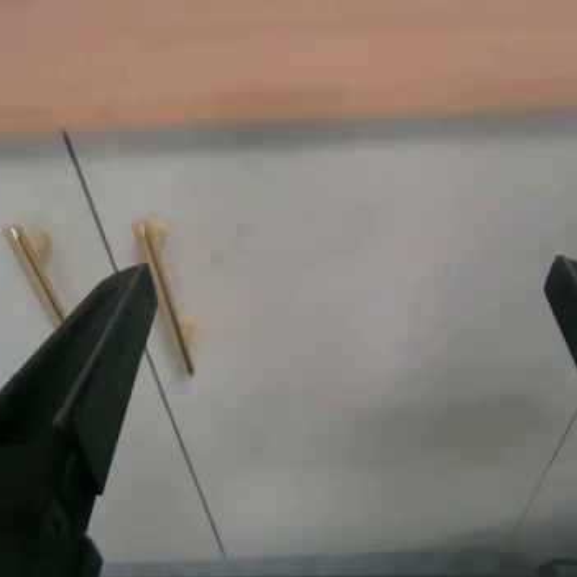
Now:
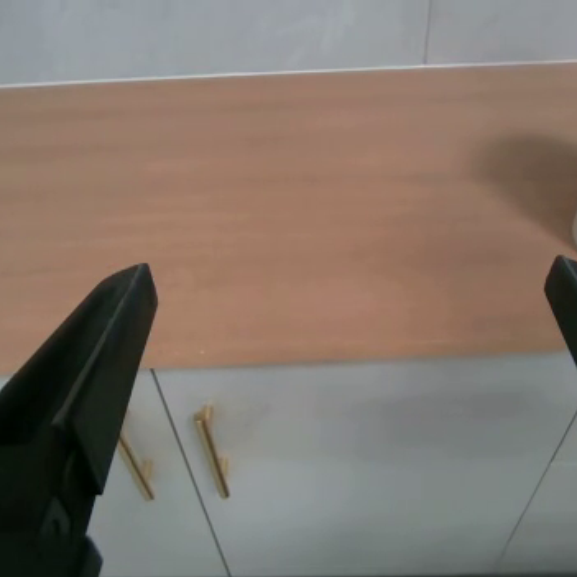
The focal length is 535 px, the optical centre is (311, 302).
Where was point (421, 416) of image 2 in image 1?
[456, 240]
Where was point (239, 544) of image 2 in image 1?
[217, 478]
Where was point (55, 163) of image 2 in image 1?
out of view
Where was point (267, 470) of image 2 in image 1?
[244, 344]
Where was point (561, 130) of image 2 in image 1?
out of view
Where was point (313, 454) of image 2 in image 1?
[305, 313]
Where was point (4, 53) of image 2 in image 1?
out of view
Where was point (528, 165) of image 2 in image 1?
out of view
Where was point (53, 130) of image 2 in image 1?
out of view
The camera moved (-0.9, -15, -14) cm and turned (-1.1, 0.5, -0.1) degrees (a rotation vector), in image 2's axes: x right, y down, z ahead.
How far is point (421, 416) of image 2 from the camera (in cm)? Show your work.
Match in image 1: (456, 240)
Lens distortion: small
Corrected for the turn = (456, 240) rotated by (1.1, -0.5, 0.1) degrees = (451, 230)
Disparity in y = 230 - 416 = -186 px
Pixels from centre = 230 - 302 = -72 px
Depth = (focal length * move down - pixels from centre * move ahead) / disparity = (535 * (-15) - (-72) * (-14)) / (-186) = (-8025 - 1008) / (-186) = -9033 / (-186) = 48.6 cm
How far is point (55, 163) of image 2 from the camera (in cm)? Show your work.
Match in image 1: out of view, so can't triangulate
Depth ~ 63.7 cm
